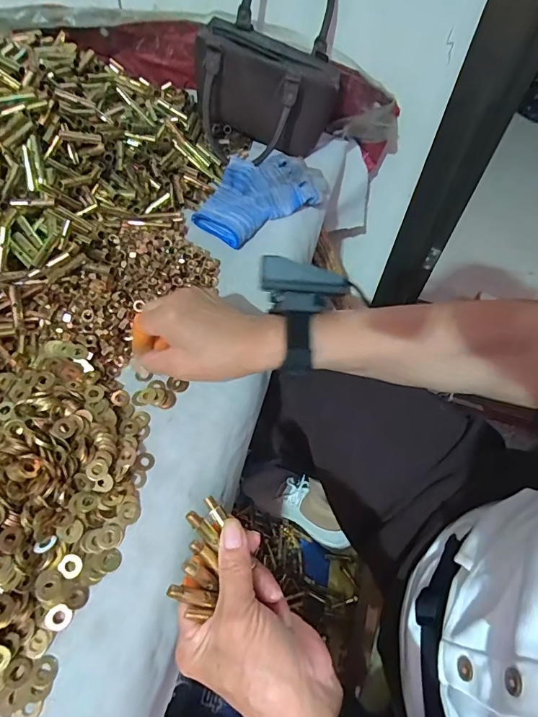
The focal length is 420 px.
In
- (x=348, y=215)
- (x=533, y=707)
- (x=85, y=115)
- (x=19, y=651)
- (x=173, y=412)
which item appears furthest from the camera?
(x=348, y=215)

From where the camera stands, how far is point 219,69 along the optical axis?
0.536m

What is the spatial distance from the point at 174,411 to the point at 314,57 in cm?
49.6

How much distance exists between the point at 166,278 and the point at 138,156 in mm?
176

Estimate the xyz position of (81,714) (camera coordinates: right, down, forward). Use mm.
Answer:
(-122, 233, 274)

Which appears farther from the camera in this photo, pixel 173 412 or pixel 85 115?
pixel 85 115

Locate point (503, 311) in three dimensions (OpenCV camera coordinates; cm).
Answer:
(17.9, -3.6, 32.1)

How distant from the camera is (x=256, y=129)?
0.578 m

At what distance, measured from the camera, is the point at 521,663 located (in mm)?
218

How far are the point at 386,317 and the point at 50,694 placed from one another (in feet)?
1.182

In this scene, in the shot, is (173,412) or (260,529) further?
(260,529)

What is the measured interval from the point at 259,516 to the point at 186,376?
0.547 meters

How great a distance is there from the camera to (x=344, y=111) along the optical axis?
590mm

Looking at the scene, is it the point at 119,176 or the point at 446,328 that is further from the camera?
the point at 119,176

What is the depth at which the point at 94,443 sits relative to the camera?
0.348m

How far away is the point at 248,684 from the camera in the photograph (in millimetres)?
233

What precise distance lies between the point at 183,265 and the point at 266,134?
0.827 feet

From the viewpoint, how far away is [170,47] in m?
0.644

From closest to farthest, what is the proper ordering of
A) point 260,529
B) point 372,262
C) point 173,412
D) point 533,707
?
point 533,707
point 173,412
point 260,529
point 372,262

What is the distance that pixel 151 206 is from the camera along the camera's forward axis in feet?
1.718

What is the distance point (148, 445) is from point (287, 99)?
1.466ft

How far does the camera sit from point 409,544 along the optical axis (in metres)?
0.446

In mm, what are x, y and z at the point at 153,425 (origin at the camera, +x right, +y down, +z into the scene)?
(-106, 62, 382)
